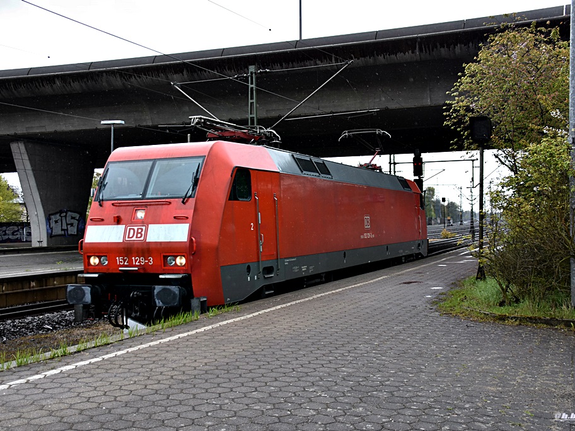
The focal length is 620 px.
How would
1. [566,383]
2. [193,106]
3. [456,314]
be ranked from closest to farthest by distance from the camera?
[566,383] < [456,314] < [193,106]

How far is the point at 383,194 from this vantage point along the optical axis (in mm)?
20288

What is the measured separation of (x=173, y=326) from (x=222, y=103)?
69.0 feet

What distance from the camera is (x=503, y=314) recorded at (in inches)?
373

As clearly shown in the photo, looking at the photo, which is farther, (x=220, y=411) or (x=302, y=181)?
(x=302, y=181)

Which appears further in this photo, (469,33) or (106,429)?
(469,33)

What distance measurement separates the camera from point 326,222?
15.3 meters

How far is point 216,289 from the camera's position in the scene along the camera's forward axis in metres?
10.4

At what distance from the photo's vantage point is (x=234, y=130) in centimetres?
1285

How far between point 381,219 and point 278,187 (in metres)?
7.85

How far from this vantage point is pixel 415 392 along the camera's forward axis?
5.71 m

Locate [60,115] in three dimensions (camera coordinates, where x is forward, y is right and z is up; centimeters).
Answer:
(3133, -1142, 502)

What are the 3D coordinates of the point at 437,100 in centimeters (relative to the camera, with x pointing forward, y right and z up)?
(2570, 621, 477)

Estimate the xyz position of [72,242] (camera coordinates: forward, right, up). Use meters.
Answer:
(38.33, -13.24, -1.69)

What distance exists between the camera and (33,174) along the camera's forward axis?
114 ft

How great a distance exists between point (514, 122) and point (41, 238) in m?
29.8

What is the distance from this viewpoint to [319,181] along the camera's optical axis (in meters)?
15.0

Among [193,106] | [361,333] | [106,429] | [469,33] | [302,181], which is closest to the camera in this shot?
[106,429]

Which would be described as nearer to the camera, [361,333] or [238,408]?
[238,408]

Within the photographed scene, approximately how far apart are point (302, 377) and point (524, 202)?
5695mm

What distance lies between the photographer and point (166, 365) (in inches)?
267

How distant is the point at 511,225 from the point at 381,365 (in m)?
4.83

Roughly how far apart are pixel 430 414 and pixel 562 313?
200 inches
